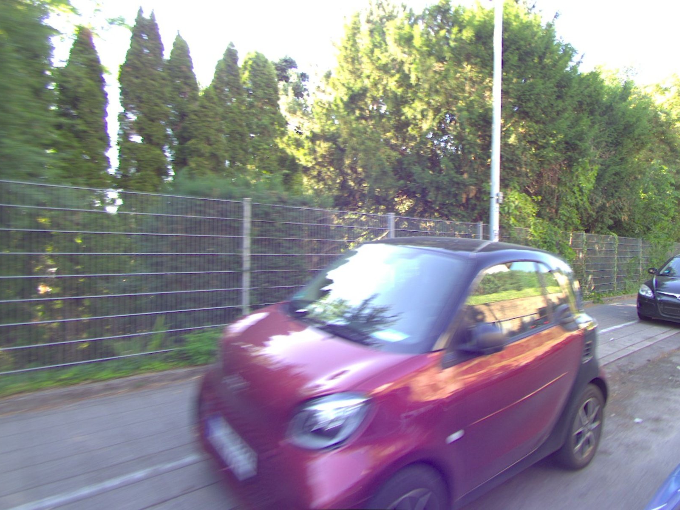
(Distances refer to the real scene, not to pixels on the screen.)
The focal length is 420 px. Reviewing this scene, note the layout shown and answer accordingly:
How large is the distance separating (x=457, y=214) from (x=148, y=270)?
587cm

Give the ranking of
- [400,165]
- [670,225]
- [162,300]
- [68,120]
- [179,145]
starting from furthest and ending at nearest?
[670,225]
[400,165]
[179,145]
[68,120]
[162,300]

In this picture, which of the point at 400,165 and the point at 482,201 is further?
the point at 400,165

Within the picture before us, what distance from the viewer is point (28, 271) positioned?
26.0ft

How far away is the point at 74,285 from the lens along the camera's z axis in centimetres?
855

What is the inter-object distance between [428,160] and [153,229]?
7312 mm

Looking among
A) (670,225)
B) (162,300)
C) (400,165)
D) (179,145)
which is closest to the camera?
(162,300)

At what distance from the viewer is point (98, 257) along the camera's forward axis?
7.61 metres

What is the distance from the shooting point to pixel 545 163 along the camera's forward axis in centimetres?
969

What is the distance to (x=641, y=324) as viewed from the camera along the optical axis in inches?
318

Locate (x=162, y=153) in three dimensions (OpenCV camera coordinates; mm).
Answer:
(-3708, -2053, 8987)

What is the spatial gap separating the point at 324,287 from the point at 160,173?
694cm

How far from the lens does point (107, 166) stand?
8328 millimetres

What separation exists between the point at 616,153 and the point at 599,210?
63.8 inches

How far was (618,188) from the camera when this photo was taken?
12.7 metres

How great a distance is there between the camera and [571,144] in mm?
9834

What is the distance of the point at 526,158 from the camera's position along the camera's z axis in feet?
29.2

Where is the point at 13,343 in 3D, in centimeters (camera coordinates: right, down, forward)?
(-566, 148, 759)

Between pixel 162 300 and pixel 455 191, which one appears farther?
pixel 455 191

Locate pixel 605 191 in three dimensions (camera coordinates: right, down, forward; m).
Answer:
(8.21, -1.90, 12.69)

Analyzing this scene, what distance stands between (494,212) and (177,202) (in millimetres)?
5468

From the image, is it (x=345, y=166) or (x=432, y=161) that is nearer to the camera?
(x=432, y=161)

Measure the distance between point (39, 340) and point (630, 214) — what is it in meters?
15.9
